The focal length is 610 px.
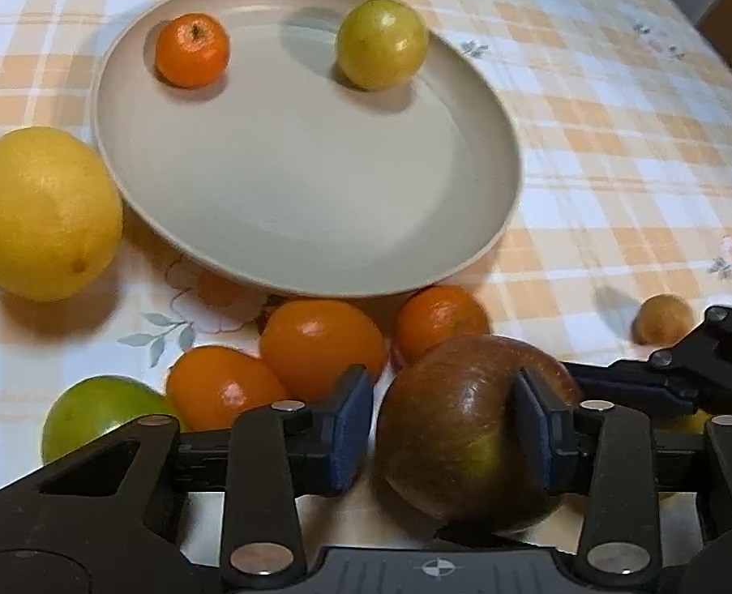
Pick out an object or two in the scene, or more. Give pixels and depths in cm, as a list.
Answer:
- green fruit [100,414]: 14.9 cm
- yellow-green fruit [382,44]: 27.0 cm
- beige plate [323,207]: 25.7 cm
- dark red apple [461,434]: 14.7 cm
- big yellow citrus [44,214]: 16.7 cm
- small brown fruit [664,318]: 25.8 cm

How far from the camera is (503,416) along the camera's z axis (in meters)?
0.147

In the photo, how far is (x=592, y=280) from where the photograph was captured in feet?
0.938

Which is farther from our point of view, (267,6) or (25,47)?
(267,6)

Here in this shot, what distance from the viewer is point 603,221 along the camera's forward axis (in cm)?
31.1

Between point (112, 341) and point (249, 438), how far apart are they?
13.0cm

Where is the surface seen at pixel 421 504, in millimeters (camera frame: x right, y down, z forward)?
(14, 57, 158)

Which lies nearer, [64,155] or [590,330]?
[64,155]

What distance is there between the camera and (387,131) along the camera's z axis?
0.951 ft

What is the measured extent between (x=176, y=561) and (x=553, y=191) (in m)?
0.288

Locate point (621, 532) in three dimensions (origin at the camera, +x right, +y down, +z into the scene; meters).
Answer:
(0.029, 0.029, 0.064)

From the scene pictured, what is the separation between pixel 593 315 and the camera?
27.4 cm

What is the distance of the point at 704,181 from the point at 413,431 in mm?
325

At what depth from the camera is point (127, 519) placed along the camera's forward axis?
71mm

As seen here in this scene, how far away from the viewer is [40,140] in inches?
6.83

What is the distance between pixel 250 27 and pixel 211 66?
51 millimetres

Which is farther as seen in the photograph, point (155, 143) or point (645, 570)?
point (155, 143)

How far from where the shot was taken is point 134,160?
0.230 meters
